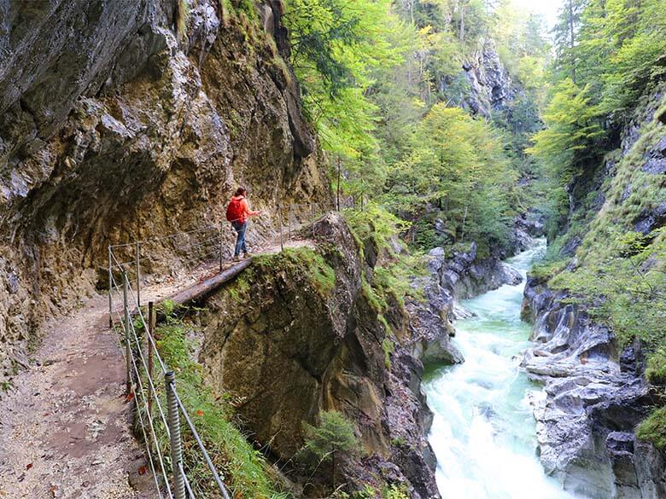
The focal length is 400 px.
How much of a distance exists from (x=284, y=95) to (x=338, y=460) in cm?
999

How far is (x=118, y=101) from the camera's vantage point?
673 centimetres

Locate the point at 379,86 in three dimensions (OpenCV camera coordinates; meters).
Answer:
(3.07, -10.70, 26.01)

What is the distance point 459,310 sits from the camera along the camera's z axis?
2348cm

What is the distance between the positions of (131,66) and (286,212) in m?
6.86

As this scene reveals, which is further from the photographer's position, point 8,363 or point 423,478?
point 423,478

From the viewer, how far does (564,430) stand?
12106mm

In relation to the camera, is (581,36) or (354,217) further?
(581,36)

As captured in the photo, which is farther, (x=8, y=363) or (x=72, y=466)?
(x=8, y=363)

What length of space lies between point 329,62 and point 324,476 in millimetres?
11501

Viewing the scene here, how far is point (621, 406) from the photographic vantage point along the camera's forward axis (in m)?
10.9

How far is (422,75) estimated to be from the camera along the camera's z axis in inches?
1422

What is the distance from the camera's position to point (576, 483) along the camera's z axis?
431 inches

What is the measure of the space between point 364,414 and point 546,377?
29.1ft

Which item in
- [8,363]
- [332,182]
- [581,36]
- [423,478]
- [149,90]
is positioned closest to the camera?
[8,363]

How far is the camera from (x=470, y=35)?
4627 cm

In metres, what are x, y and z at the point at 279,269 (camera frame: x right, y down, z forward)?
(-1.01, 0.39, 7.51)

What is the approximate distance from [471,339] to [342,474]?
13.7 m

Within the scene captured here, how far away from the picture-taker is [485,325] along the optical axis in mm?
22118

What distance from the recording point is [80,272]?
6875 millimetres

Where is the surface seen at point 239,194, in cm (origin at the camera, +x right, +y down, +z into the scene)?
(-195, -114, 829)

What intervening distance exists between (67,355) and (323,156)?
12207mm

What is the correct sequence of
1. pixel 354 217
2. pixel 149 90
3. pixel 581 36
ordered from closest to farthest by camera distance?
pixel 149 90, pixel 354 217, pixel 581 36
